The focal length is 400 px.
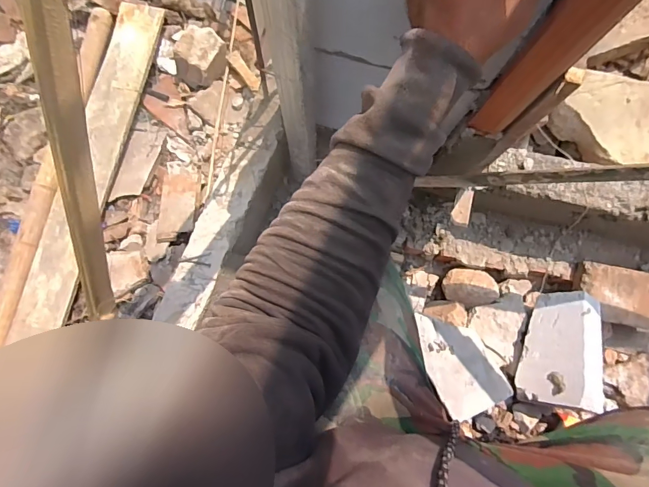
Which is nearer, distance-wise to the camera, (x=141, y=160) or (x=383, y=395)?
(x=383, y=395)

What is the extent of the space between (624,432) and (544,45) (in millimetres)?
441

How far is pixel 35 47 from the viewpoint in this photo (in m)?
0.30

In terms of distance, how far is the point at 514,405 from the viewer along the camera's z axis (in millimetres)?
784

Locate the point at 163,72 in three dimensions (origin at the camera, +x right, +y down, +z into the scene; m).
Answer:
(-0.430, -0.454, 1.067)

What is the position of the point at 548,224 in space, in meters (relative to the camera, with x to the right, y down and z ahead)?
(0.446, -0.037, 0.807)

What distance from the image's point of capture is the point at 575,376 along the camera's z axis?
26.88 inches

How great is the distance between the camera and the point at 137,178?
99.5cm

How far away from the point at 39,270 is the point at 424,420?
34.85 inches

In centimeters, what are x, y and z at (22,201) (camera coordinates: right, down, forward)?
(-75.2, -10.3, 99.3)

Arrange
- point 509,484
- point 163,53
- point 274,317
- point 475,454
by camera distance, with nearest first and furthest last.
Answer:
point 274,317 → point 509,484 → point 475,454 → point 163,53

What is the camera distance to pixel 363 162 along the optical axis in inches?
11.94

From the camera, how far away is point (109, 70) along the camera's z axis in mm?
1017

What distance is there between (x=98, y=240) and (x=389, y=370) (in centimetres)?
35.8

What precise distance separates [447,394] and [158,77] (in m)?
1.02

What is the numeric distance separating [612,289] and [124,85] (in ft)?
3.86

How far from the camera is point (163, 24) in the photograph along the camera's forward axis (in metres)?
1.08

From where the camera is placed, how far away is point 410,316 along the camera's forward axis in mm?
467

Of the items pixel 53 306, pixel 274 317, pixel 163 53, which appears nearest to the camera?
pixel 274 317

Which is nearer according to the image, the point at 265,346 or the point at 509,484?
the point at 265,346

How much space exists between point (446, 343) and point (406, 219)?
0.824 ft

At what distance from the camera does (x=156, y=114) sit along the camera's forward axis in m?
1.04

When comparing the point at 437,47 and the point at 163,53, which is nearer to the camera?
the point at 437,47
